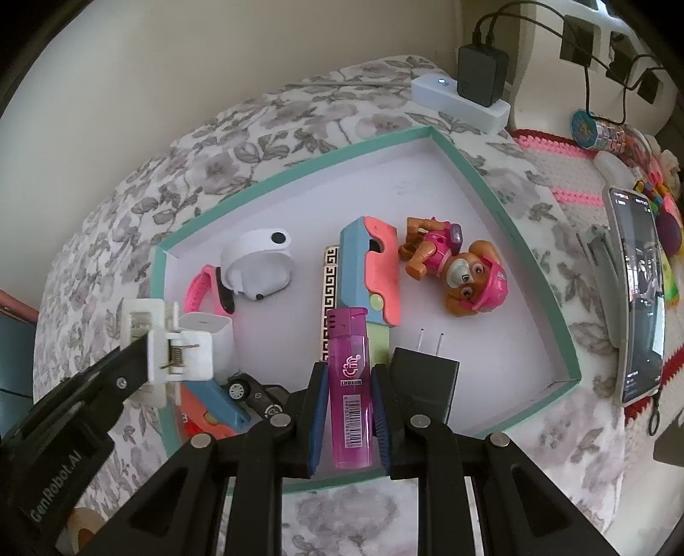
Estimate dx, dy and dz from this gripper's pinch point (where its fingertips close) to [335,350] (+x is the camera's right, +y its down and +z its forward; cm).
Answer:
(-0.6, -1.3, -0.5)

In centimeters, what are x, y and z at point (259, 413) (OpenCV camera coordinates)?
(-5.2, 6.7, 14.2)

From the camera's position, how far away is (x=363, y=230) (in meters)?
0.161

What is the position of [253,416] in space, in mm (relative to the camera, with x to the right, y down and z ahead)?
(-65, 80, 163)

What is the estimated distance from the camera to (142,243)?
0.904 feet

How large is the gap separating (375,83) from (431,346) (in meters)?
0.358

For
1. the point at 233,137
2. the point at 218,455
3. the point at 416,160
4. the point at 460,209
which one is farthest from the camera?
the point at 233,137

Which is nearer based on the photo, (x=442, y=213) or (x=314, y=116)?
(x=442, y=213)

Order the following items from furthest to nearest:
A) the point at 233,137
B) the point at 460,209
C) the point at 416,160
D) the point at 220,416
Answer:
the point at 233,137 → the point at 416,160 → the point at 460,209 → the point at 220,416

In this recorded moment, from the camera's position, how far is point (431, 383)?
12.8 centimetres

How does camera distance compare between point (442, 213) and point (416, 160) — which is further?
point (416, 160)

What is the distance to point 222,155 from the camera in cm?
26.8

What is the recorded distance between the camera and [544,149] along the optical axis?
0.203 m

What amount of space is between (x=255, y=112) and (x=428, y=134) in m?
0.281

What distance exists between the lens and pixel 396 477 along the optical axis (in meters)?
0.068

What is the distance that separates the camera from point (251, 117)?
0.307 m

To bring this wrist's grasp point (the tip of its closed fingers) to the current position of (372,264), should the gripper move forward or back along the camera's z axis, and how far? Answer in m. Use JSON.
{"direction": "forward", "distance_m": 0.027}

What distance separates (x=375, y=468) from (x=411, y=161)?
0.798 ft

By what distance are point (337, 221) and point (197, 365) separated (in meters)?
0.154

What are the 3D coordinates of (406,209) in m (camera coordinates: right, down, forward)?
(0.047, -0.073, 0.196)

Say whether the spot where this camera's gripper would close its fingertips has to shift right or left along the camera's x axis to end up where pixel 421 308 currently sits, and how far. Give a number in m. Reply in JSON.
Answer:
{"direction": "right", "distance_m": 0.049}

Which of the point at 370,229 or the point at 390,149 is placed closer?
the point at 370,229

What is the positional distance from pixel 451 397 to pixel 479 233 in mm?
124

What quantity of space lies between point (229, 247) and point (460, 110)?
27.1 centimetres

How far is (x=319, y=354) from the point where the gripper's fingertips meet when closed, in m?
0.049

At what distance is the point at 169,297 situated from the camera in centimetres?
21.7

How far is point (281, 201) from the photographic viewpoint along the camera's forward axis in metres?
0.226
